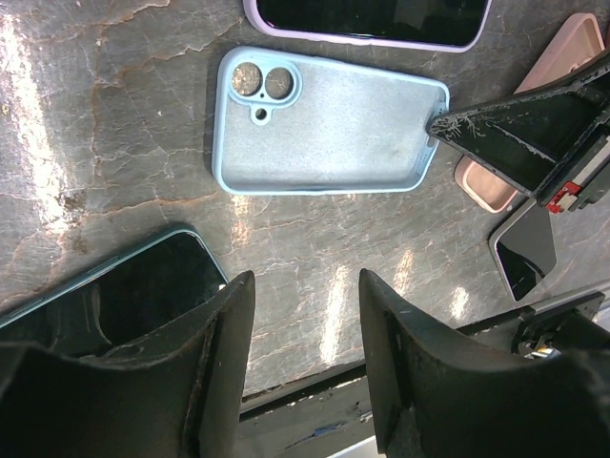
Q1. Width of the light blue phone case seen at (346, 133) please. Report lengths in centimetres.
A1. Approximately 7.9 centimetres

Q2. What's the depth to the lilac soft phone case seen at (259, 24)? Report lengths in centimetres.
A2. Approximately 17.1 centimetres

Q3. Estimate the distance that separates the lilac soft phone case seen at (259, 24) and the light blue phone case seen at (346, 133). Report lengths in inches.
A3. Approximately 3.4 inches

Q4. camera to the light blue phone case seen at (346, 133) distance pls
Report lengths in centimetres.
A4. Approximately 23.4 centimetres

